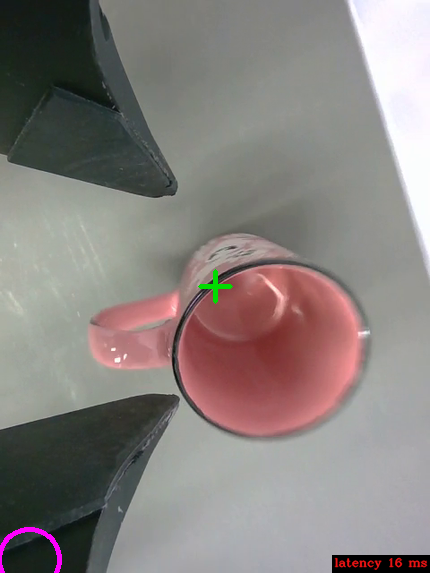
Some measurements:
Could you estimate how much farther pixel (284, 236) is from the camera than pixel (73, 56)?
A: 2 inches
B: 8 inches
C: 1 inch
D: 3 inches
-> B
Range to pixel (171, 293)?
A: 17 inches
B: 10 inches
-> B
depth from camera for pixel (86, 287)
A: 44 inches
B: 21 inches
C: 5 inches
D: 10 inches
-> D
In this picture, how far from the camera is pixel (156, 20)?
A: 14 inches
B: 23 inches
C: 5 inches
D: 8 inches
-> D
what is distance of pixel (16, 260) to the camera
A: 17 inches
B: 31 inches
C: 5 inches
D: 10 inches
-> D
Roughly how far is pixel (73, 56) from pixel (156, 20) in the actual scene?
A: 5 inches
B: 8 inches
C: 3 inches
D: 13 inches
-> B
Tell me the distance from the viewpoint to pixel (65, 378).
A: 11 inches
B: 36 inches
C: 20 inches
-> A
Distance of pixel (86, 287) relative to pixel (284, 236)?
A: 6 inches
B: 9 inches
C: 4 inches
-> A
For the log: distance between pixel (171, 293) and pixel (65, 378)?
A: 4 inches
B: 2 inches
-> A
